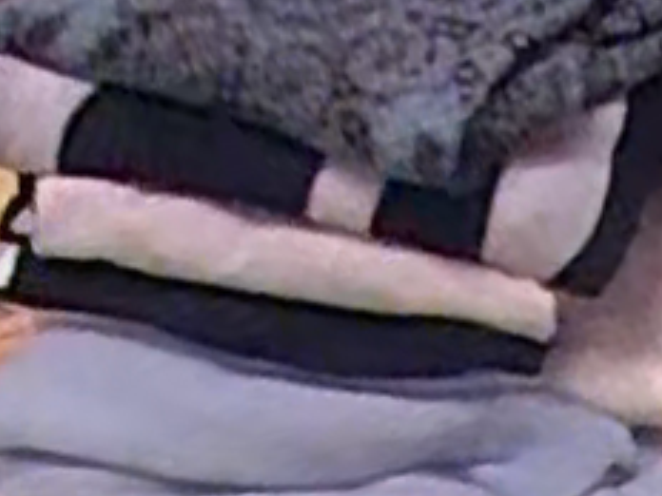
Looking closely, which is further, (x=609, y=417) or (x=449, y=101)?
(x=609, y=417)

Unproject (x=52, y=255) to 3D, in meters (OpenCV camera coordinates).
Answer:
(-0.100, 0.003, 0.713)

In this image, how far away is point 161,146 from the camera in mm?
682

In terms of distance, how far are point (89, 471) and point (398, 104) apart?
0.568 feet

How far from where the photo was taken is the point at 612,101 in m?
0.680

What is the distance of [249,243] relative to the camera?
2.231 feet

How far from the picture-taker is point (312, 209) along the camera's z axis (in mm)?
668

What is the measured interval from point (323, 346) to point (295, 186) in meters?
0.059

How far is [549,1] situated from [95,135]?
16.5 cm

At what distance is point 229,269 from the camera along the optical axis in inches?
26.98

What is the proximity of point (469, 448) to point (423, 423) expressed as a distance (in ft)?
0.061

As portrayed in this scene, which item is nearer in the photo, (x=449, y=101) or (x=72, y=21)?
(x=449, y=101)

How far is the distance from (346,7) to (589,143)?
0.315 ft

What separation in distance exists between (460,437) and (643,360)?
0.075 metres

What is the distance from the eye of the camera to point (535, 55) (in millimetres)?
654

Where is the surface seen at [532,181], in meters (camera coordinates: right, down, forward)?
(0.067, -0.023, 0.655)

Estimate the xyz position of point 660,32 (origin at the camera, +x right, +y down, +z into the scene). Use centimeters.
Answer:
(11.6, -7.6, 68.7)

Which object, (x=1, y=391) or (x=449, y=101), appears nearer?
(x=449, y=101)

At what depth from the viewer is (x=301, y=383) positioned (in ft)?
2.273

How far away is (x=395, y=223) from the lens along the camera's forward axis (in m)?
0.665

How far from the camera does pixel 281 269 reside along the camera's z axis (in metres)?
0.680
